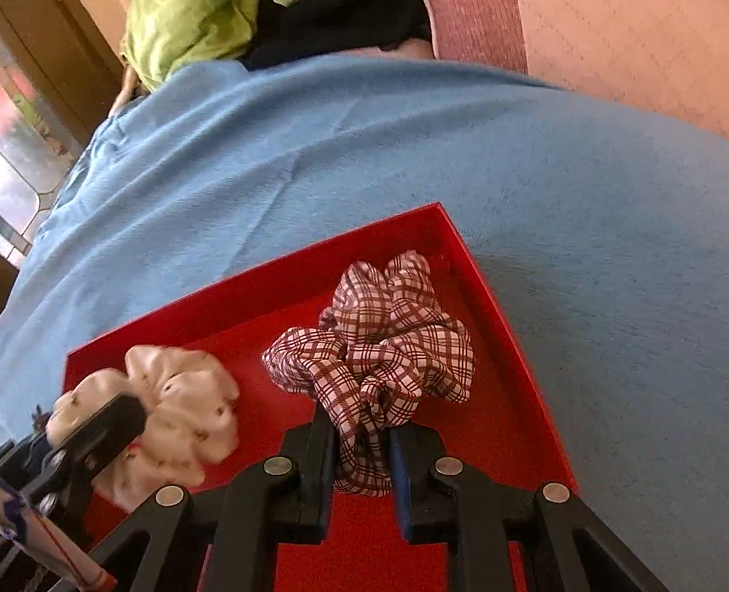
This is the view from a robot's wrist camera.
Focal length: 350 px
From where the camera sits, does the point at column 114, row 237 lie nearer than the point at column 104, row 339?
No

If you measured straight from the point at column 114, row 237 to the point at column 636, row 163 with a ruler, what would you get in metres? Just the number.
0.414

Work out how far the point at column 266, row 424 is from the camera's viewpoint. (Unit: metres) Just the number.
0.147

Tell me the distance from the viewpoint to the point at column 132, row 352. (Unit: metres) Just the number.
0.147

Please give distance of the point at column 416, row 308 from the point at column 132, row 352. (Unit: metres) Just the number.
0.138

From the camera, how far is the point at column 636, row 163 in metres? Just the number.
0.181

From where this photo was taken, how far away is the point at column 416, row 308 in metres? Just the number.
0.122

What's the distance to the point at column 566, row 419 from the camera position in metres? Just the number.
0.122

